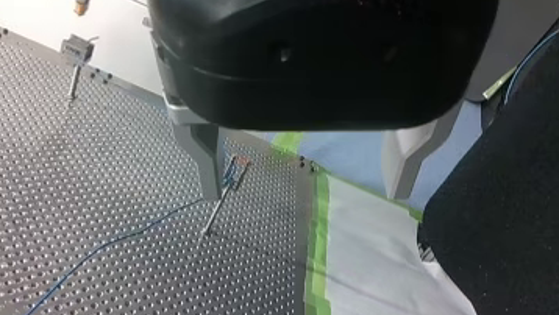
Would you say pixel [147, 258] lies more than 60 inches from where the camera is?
No
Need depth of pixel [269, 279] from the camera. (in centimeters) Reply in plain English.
From where the picture was taken, pixel [269, 279] is about 80.3 centimeters away.
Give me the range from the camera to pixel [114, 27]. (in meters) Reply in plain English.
The distance between the lens and pixel [114, 27] is 1.326 meters.
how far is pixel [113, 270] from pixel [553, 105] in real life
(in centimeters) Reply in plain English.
The estimated distance from pixel [113, 270] to pixel [553, 105] is 86.2 centimeters.
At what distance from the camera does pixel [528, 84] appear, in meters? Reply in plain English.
The distance from the camera to pixel [528, 84] is 1.041 meters.
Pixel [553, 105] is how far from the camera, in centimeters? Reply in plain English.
Along the camera's viewing axis, pixel [553, 105] is 94.7 centimeters out.
